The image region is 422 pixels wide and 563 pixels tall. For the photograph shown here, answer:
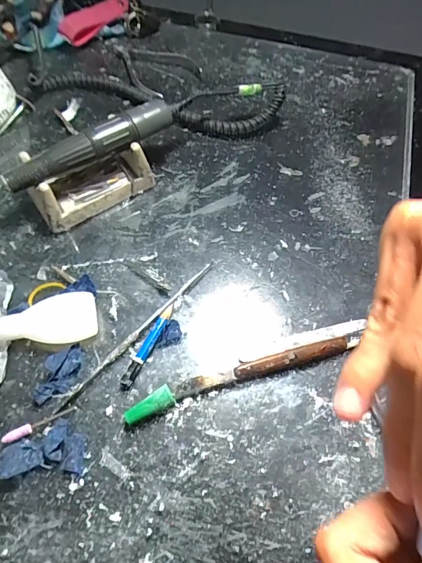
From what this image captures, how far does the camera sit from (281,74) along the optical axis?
17.69 inches

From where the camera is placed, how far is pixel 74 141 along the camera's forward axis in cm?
31.3

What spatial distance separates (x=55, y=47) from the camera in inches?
18.27

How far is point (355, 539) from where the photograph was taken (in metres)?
0.118

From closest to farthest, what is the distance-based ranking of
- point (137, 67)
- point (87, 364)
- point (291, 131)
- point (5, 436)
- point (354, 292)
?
point (5, 436) → point (87, 364) → point (354, 292) → point (291, 131) → point (137, 67)

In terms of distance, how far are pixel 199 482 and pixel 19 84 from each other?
44.3 cm

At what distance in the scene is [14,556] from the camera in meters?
0.225

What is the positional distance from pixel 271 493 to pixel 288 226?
0.676ft

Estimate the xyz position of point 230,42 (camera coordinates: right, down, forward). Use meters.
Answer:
(0.024, -0.287, 0.473)

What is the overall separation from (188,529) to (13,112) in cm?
39.9

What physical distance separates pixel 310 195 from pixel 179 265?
0.140 metres

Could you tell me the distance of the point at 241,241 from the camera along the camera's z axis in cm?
33.7

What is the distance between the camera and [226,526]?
0.236 m

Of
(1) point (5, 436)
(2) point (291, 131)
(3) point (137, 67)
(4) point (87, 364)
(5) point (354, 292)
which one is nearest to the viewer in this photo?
(1) point (5, 436)

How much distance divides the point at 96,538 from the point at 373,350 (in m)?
0.202

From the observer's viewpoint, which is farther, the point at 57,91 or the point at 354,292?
the point at 57,91

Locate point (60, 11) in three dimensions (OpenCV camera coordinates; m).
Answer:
(-0.181, -0.324, 0.475)

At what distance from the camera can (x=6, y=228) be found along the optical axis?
337 millimetres

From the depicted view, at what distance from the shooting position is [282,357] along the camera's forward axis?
0.901 ft

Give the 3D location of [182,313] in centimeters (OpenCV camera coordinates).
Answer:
(-2.2, 2.4, 30.2)

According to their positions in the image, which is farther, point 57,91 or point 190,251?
point 57,91

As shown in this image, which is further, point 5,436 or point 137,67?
point 137,67

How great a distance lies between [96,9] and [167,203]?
297 mm
